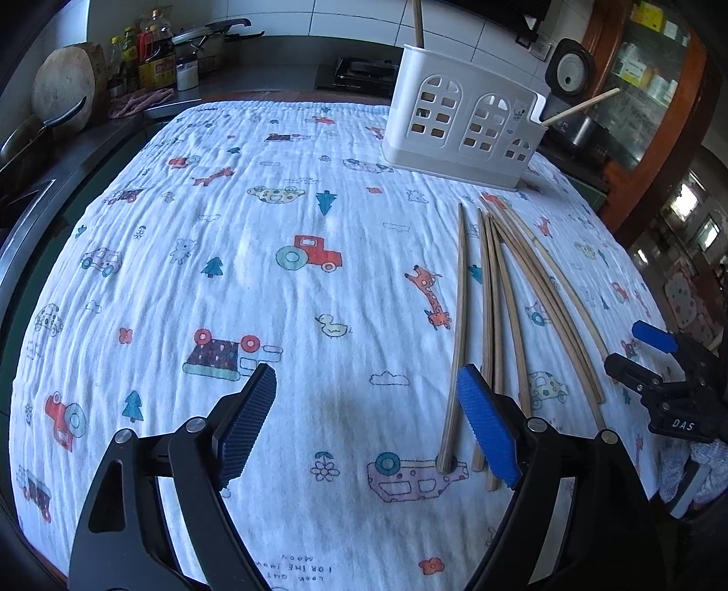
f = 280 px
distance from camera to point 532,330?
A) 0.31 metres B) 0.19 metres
B
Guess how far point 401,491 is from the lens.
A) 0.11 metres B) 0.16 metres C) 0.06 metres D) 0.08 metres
A
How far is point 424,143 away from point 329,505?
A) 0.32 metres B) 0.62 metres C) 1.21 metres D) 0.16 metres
A
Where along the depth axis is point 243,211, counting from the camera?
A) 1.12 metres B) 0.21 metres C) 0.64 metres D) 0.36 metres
B
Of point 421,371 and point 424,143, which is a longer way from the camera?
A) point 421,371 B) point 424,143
B
